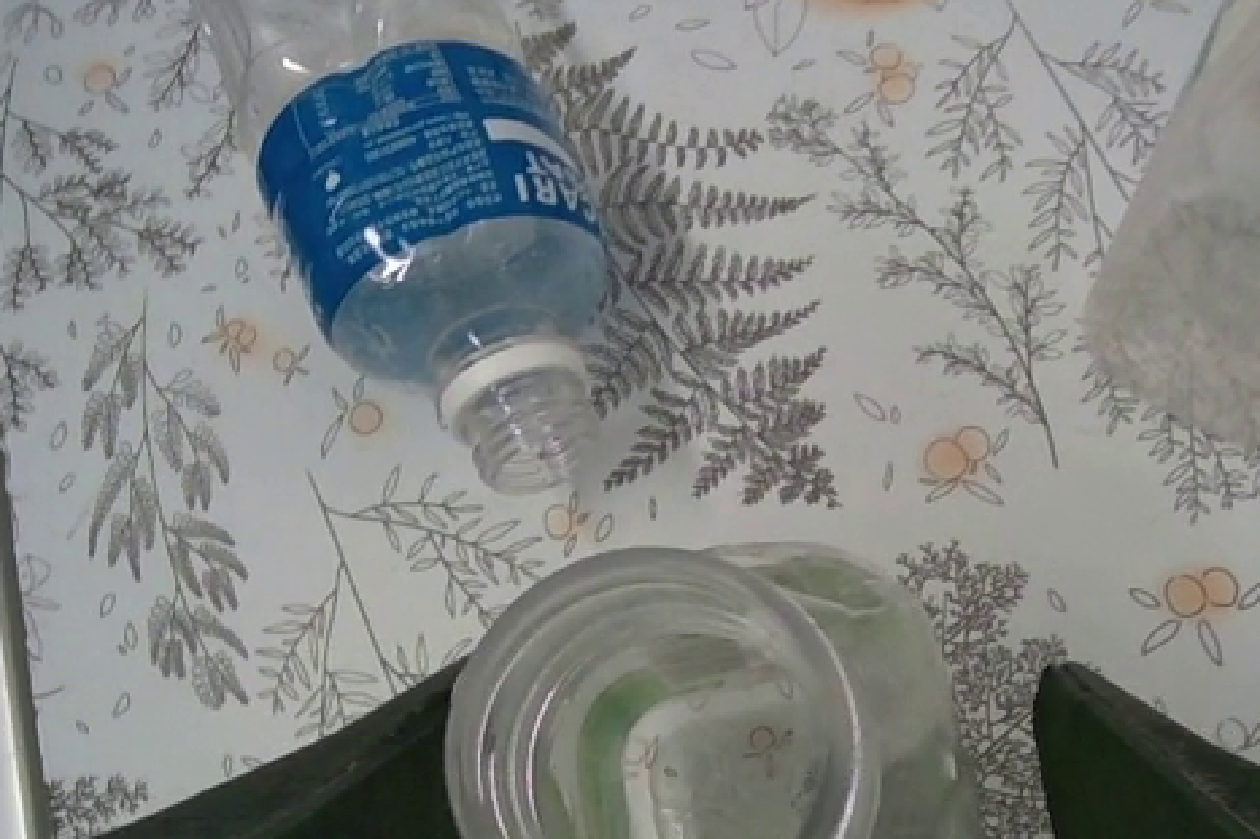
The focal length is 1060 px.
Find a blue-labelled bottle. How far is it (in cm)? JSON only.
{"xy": [422, 187], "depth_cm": 20.4}
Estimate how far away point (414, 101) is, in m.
0.209
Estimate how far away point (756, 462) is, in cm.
25.0
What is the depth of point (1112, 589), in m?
0.237
